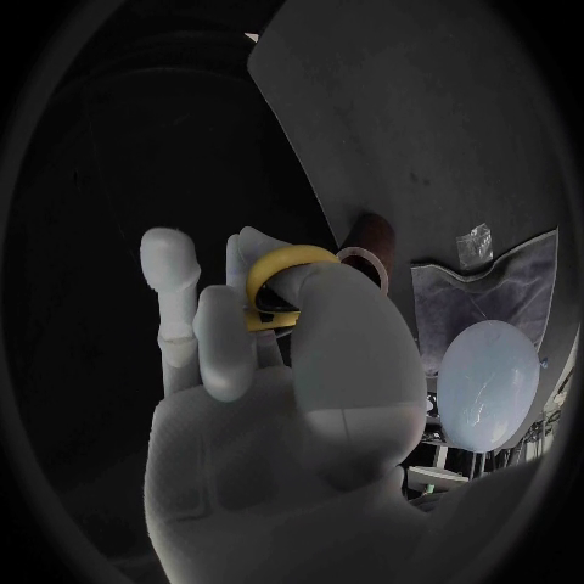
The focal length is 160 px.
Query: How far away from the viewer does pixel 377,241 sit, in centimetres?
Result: 20.1 centimetres from the camera.
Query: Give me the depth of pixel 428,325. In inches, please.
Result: I'd estimate 10.7 inches.
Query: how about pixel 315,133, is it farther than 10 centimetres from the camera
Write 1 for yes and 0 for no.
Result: 1
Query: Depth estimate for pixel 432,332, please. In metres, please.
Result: It's about 0.273 metres away.
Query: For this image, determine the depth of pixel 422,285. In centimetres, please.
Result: 24.8 centimetres, roughly.
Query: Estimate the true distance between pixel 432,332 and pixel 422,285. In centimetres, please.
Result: About 10.7 centimetres, straight-line.
